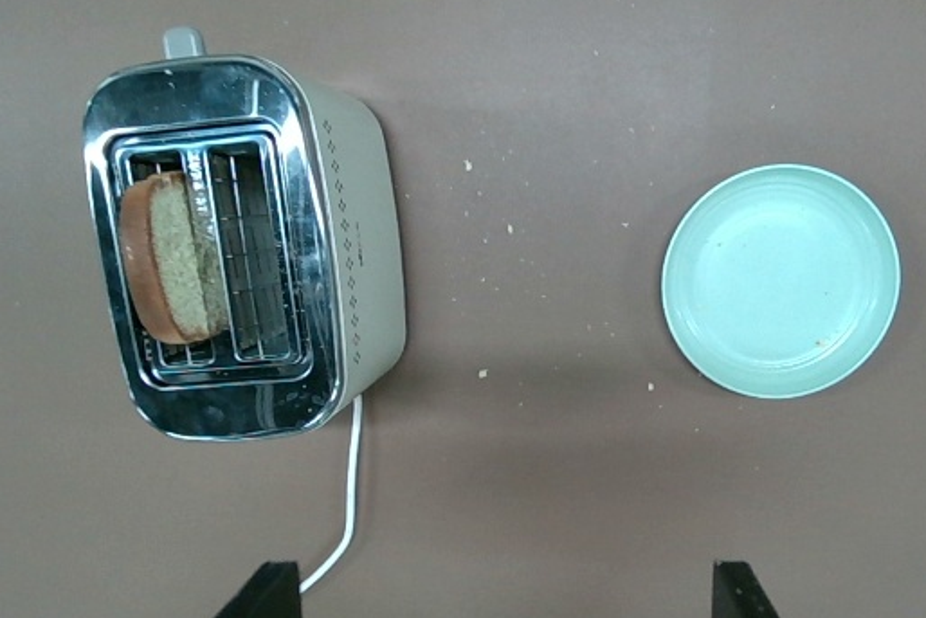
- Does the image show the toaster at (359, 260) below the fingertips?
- nope
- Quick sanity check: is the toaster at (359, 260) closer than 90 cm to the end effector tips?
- yep
